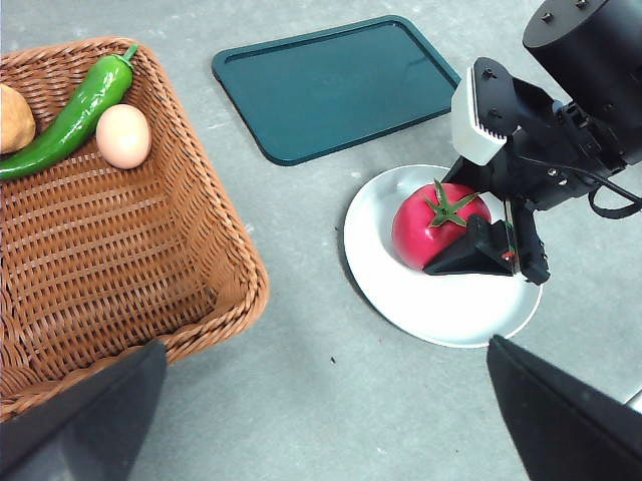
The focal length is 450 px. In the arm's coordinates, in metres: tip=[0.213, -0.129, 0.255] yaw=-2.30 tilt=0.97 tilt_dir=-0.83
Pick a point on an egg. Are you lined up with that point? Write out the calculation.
Egg: at (123, 136)
Spot straight below the gripper: (283, 479)
Error right in the picture: about -0.147 m
Error up in the picture: about 0.239 m
Picture right, in the arm's axes = (cos(yaw), sin(yaw)) = (cos(-2.30), sin(-2.30)) = (-0.666, -0.746)
Picture up, in the arm's axes = (-sin(yaw), cos(yaw)) = (0.746, -0.666)
Move = error right * picture right + error up * picture up = -0.147 * (-0.666, -0.746) + 0.239 * (0.746, -0.666) = (0.276, -0.050) m
Goal = tip + move = (0.213, -0.129) + (0.276, -0.050) = (0.489, -0.179) m
Distance to move = sqrt(0.276^2 + (-0.050)^2) = 0.280 m
Lined up (within 0.02 m)? 0.280 >= 0.02, so no
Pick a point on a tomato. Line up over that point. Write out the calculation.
Tomato: at (425, 226)
Spot straight below the gripper: (283, 479)
Error right in the picture: about 0.101 m
Error up in the picture: about 0.173 m
Picture right, in the arm's axes = (cos(yaw), sin(yaw)) = (cos(-2.30), sin(-2.30)) = (-0.666, -0.746)
Picture up, in the arm's axes = (-sin(yaw), cos(yaw)) = (0.746, -0.666)
Move = error right * picture right + error up * picture up = 0.101 * (-0.666, -0.746) + 0.173 * (0.746, -0.666) = (0.062, -0.191) m
Goal = tip + move = (0.213, -0.129) + (0.062, -0.191) = (0.275, -0.320) m
Distance to move = sqrt(0.062^2 + (-0.191)^2) = 0.201 m
Lined up to begin with (within 0.02 m)? 0.201 >= 0.02, so no
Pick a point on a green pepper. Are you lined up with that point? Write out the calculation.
Green pepper: at (69, 110)
Spot straight below the gripper: (283, 479)
Error right in the picture: about -0.196 m
Error up in the picture: about 0.262 m
Picture right, in the arm's axes = (cos(yaw), sin(yaw)) = (cos(-2.30), sin(-2.30)) = (-0.666, -0.746)
Picture up, in the arm's axes = (-sin(yaw), cos(yaw)) = (0.746, -0.666)
Move = error right * picture right + error up * picture up = -0.196 * (-0.666, -0.746) + 0.262 * (0.746, -0.666) = (0.326, -0.028) m
Goal = tip + move = (0.213, -0.129) + (0.326, -0.028) = (0.539, -0.157) m
Distance to move = sqrt(0.326^2 + (-0.028)^2) = 0.327 m
Lined up (within 0.02 m)? 0.327 >= 0.02, so no
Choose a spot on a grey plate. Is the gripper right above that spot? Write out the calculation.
Grey plate: at (440, 310)
Spot straight below the gripper: (283, 479)
Error right in the picture: about 0.129 m
Error up in the picture: about 0.132 m
Picture right, in the arm's axes = (cos(yaw), sin(yaw)) = (cos(-2.30), sin(-2.30)) = (-0.666, -0.746)
Picture up, in the arm's axes = (-sin(yaw), cos(yaw)) = (0.746, -0.666)
Move = error right * picture right + error up * picture up = 0.129 * (-0.666, -0.746) + 0.132 * (0.746, -0.666) = (0.013, -0.184) m
Goal = tip + move = (0.213, -0.129) + (0.013, -0.184) = (0.226, -0.313) m
Distance to move = sqrt(0.013^2 + (-0.184)^2) = 0.184 m
Lined up (within 0.02 m)? 0.184 >= 0.02, so no
